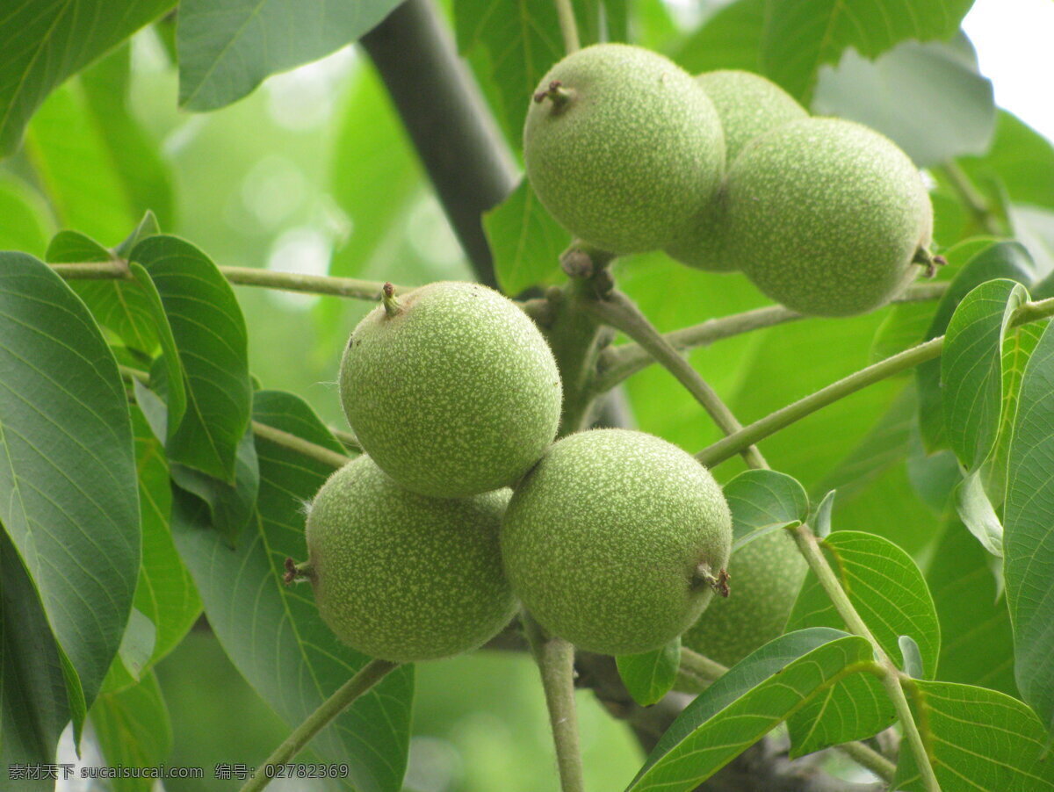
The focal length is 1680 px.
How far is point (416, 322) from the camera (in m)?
0.314
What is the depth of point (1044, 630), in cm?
28.8
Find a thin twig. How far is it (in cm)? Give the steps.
Position in the image: (717, 332)
Opposite edges: (600, 363), (944, 281)
Size in pixels = sqrt((944 - 600)**2 + (363 - 281)**2) = 354 px
Physical size ~ 8.5 cm
Depth = focal length * physical size / size in pixels = 1680 * 8.5 / 354 = 40.3 cm
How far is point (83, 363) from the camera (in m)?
0.321
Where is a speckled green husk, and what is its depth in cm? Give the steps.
Position in the image: (616, 540)
Opposite edges: (537, 621), (694, 458)
Size in pixels = sqrt((694 - 537)**2 + (621 - 458)**2) = 226 px
Physical size ~ 4.2 cm
Depth = focal length * physical size / size in pixels = 1680 * 4.2 / 226 = 31.2 cm
